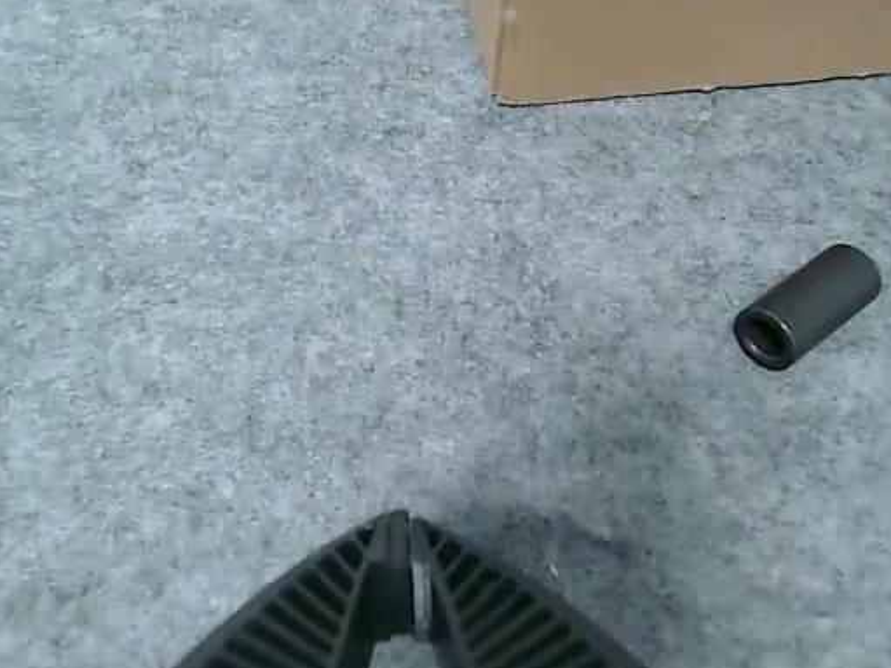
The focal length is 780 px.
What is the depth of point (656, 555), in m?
0.178
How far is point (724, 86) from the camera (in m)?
0.247
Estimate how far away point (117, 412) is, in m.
0.185
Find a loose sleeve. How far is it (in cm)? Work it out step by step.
Pixel: (806, 306)
Opposite edges: (745, 354), (870, 259)
Apparent span = √((870 − 745)² + (354 − 259)²) = 157 px
Actual span ≈ 3.8 cm
Depth = focal length × actual span / apparent span = 780 × 3.8 / 157 = 18.9 cm
